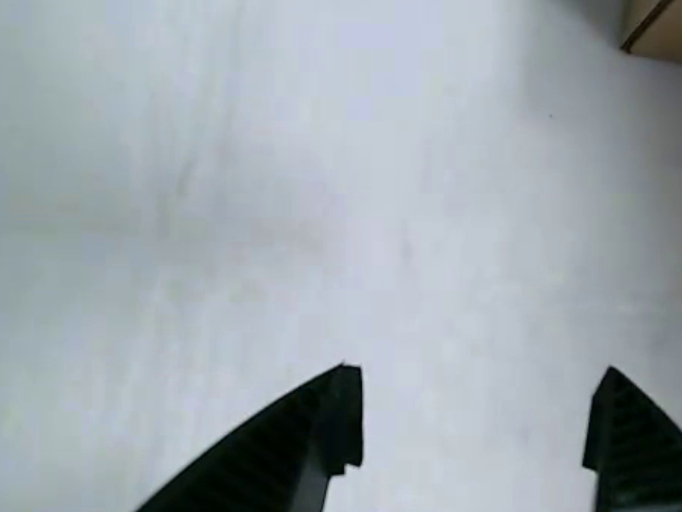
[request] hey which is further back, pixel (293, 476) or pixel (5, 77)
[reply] pixel (5, 77)
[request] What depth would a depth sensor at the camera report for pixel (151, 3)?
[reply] roughly 23.4 cm
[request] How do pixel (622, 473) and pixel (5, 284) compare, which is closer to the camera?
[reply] pixel (622, 473)
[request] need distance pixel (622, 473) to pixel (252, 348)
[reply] roughly 14.2 cm
